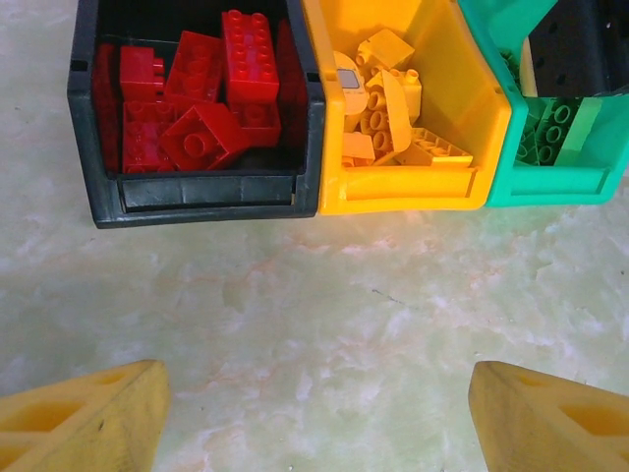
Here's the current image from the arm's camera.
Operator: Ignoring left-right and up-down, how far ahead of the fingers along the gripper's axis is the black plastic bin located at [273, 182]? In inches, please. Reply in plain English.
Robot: Along where the gripper points, the separation between its tips and the black plastic bin located at [273, 182] is 5.2 inches.
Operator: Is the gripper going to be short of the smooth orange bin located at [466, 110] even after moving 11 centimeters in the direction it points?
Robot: yes
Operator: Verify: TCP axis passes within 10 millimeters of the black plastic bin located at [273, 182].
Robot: no
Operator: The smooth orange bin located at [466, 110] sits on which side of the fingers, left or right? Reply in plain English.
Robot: To grasp the smooth orange bin located at [466, 110], the jaws have to slide right.
